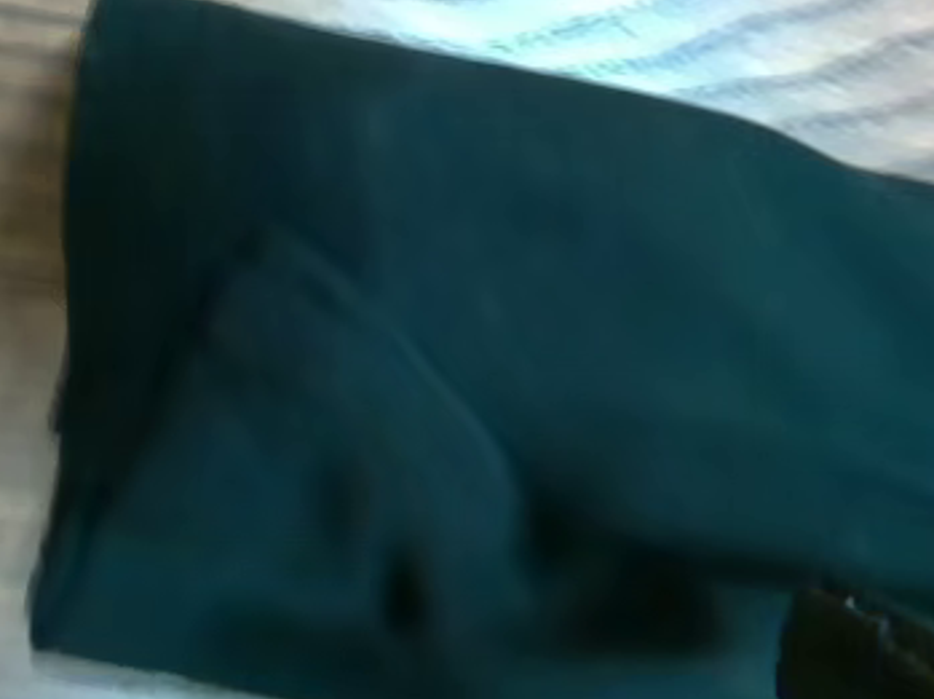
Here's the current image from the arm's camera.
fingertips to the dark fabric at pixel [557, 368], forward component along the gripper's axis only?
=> 2.7 inches
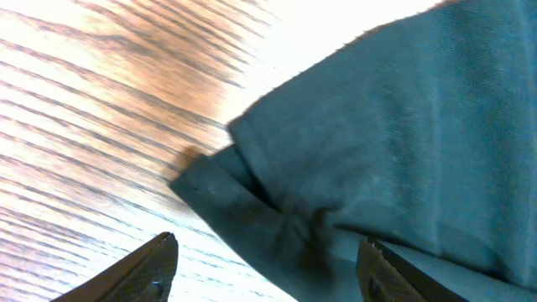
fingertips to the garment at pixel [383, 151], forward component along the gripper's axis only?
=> 1.8 inches
